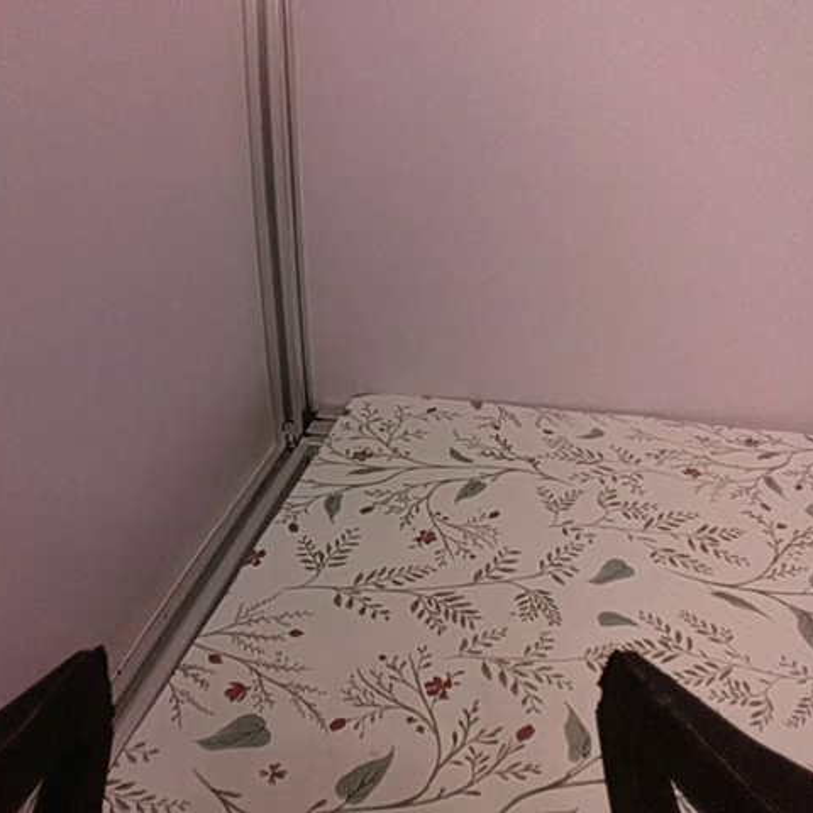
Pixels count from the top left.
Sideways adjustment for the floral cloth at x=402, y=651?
right 0.9in
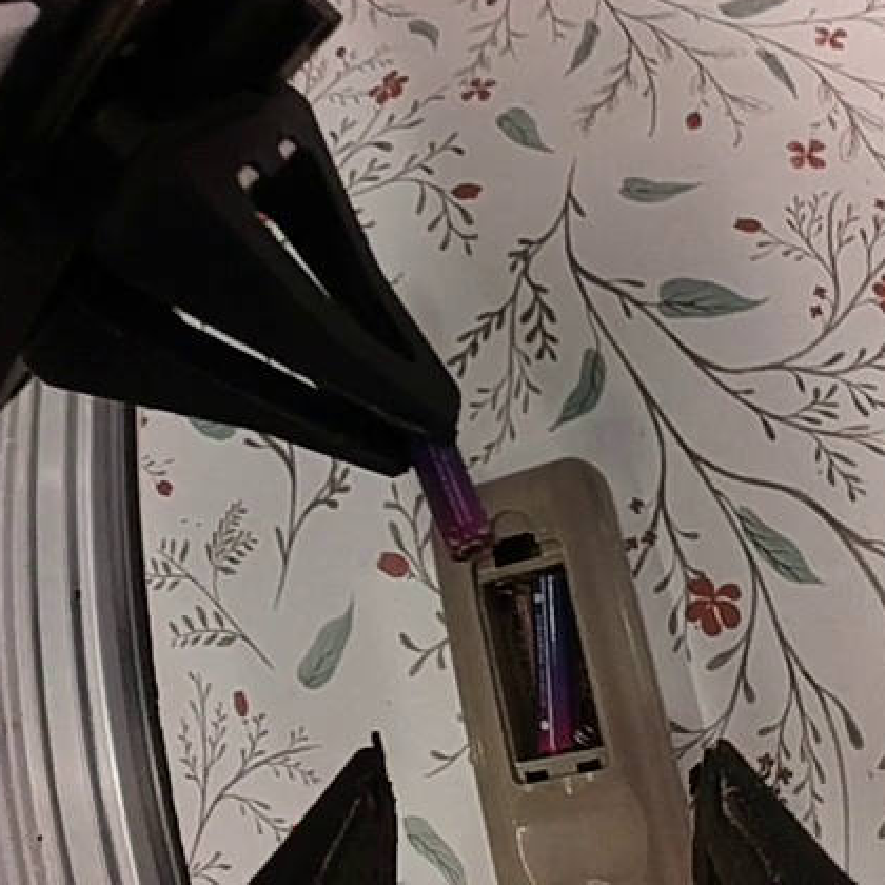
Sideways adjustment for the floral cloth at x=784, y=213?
right 3.1in
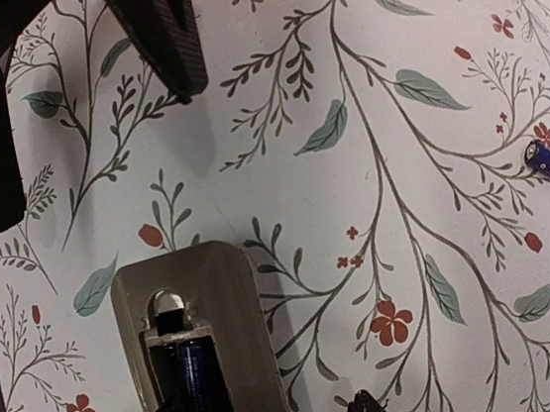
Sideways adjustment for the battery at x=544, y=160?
right 4.2in
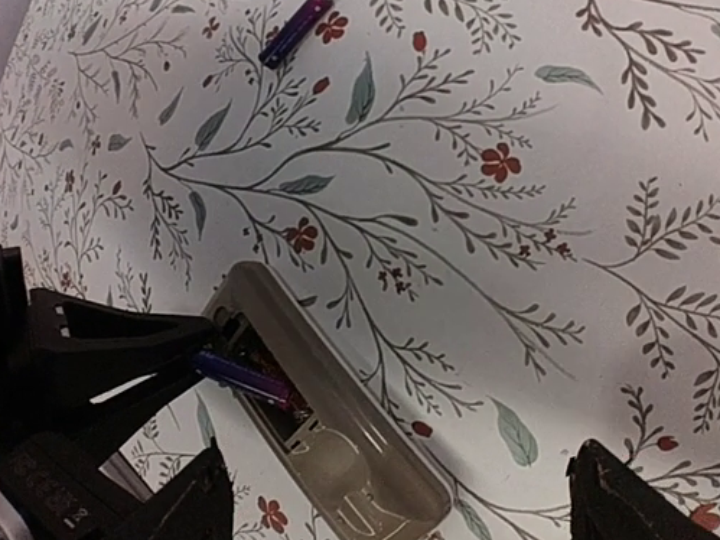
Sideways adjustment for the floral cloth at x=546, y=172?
right 2.0in
